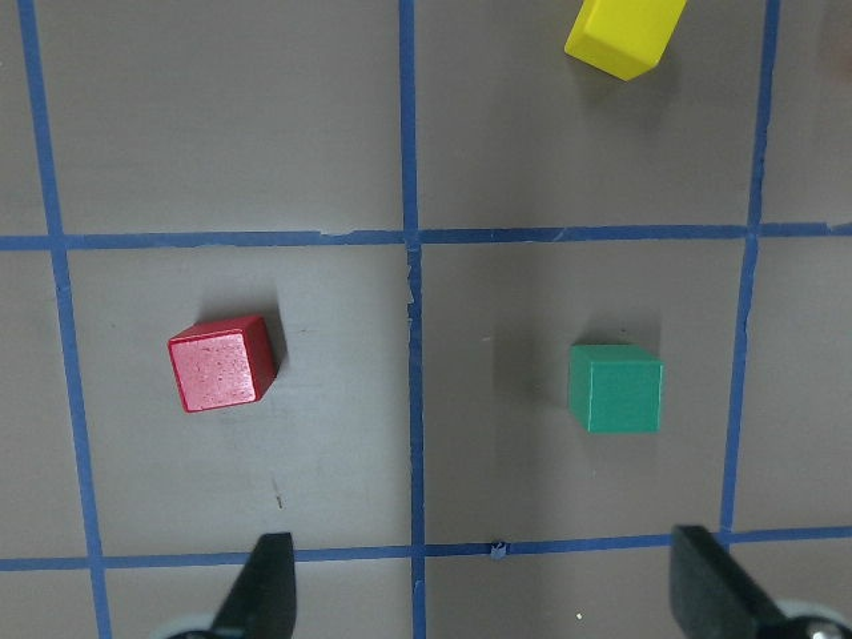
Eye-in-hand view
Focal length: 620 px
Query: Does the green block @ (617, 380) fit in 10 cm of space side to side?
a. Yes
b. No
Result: a
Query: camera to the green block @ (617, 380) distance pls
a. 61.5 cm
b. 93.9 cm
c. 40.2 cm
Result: c
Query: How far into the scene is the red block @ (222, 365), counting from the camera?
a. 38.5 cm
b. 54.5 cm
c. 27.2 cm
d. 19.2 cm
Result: a
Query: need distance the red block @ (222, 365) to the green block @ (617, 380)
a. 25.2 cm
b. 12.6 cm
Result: a
